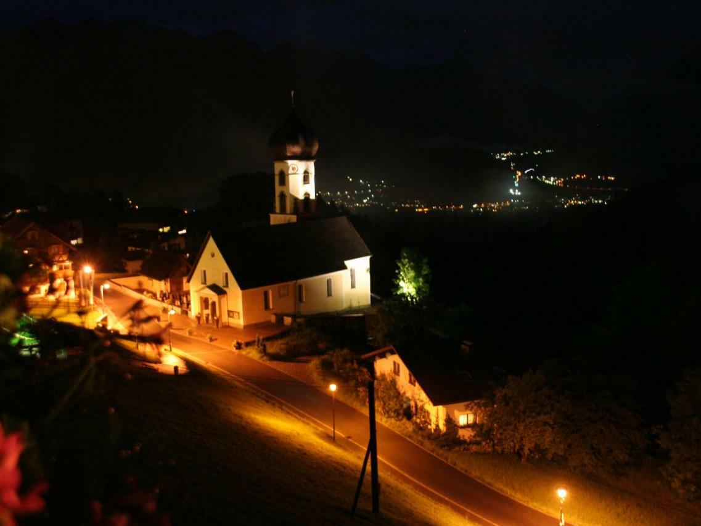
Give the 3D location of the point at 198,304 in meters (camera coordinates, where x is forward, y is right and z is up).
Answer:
(36.51, -7.81, -2.16)

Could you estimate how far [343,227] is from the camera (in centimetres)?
4208

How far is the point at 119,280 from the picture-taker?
4465 centimetres

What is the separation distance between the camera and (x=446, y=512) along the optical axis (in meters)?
17.8

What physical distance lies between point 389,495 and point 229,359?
527 inches

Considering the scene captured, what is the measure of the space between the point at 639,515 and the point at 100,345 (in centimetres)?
1941

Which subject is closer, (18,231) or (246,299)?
(18,231)

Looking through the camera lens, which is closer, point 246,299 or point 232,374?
point 232,374

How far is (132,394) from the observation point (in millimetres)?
18213

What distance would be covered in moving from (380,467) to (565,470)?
7.09m

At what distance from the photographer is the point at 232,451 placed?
16.2m

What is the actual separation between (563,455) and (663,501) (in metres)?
3.37

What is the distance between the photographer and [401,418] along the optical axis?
25967 millimetres

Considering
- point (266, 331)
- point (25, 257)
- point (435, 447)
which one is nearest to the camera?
point (25, 257)

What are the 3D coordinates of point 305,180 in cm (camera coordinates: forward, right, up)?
(4532, -288, 530)

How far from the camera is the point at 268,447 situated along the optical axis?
1758 centimetres

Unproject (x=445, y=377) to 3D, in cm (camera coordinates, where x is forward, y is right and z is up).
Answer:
(2729, 368, -442)

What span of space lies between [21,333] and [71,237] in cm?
6086

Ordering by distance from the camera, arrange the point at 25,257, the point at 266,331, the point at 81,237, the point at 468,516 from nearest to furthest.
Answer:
1. the point at 25,257
2. the point at 468,516
3. the point at 266,331
4. the point at 81,237

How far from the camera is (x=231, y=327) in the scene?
35003 mm

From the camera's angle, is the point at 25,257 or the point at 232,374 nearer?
the point at 25,257

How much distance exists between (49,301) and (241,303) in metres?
28.2

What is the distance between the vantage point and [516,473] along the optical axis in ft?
73.7
